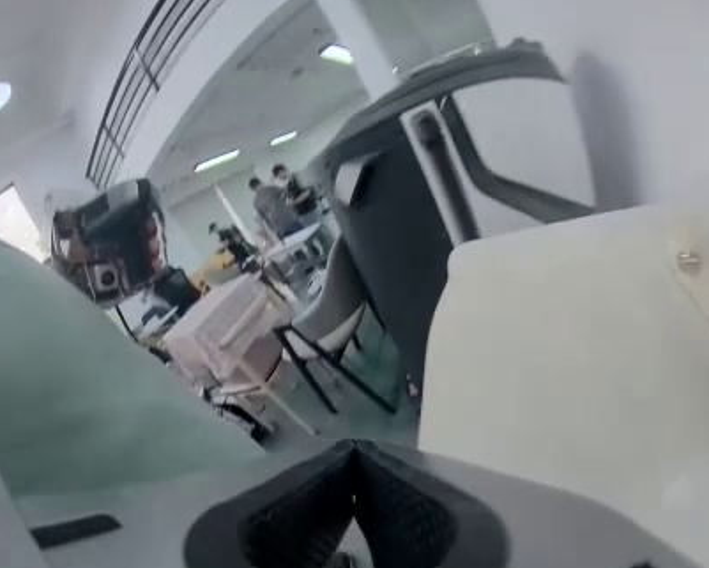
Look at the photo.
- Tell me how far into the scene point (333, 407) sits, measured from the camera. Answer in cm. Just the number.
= 133.4
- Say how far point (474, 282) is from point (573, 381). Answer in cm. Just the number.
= 21.1
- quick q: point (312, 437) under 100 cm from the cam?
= No
